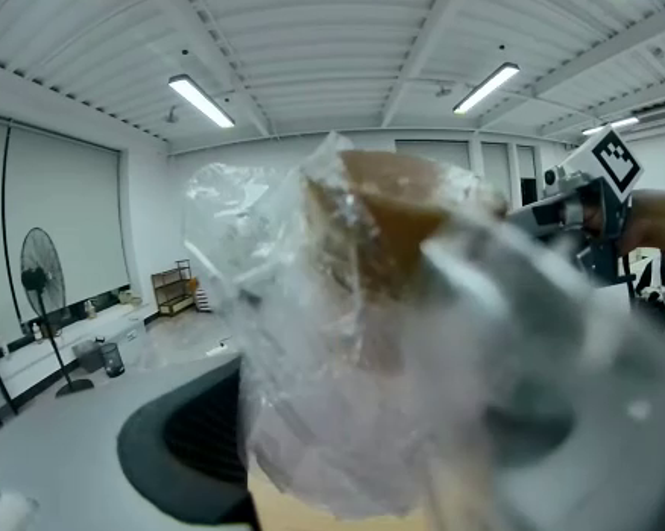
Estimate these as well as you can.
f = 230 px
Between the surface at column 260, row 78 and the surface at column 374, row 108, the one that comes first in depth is the surface at column 260, row 78.
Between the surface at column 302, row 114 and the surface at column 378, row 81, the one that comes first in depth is the surface at column 378, row 81.
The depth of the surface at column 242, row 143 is 3.62 m.
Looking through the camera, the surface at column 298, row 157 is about 3.68 m away.
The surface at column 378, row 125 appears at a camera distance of 3.43 m.
